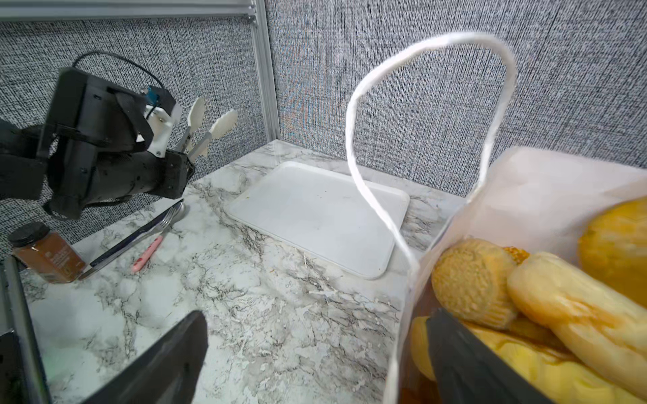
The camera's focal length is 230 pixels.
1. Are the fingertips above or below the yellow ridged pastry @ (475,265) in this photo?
below
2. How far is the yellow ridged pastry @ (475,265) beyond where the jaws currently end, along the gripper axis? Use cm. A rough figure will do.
8 cm
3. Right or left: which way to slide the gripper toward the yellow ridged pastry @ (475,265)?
right
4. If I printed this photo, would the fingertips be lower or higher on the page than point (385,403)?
higher
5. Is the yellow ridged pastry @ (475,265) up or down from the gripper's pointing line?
down
